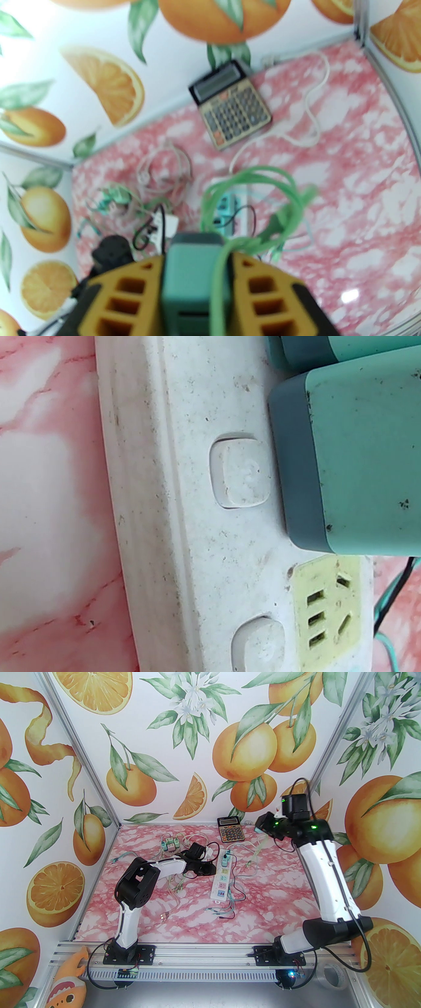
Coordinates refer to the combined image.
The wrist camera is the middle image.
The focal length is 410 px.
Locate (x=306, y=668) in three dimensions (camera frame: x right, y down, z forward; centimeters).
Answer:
(2.6, 4.4, 10.3)

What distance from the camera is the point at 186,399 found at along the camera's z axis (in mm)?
80

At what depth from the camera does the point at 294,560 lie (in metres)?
0.10

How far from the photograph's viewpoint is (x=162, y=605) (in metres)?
0.09

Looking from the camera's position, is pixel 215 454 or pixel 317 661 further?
pixel 317 661

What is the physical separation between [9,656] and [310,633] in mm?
77

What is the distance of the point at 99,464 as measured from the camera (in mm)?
100

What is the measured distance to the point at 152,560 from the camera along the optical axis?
0.279 ft

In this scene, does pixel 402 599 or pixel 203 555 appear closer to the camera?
pixel 203 555

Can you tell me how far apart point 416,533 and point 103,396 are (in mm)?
74

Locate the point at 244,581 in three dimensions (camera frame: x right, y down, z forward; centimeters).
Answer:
(0.7, 1.7, 8.9)

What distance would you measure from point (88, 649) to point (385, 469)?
80 millimetres

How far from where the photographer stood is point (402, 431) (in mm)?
67

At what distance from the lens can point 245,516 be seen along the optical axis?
8.9 cm

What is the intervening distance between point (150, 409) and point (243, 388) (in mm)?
23

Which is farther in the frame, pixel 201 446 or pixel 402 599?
pixel 402 599

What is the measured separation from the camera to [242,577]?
3.46 inches
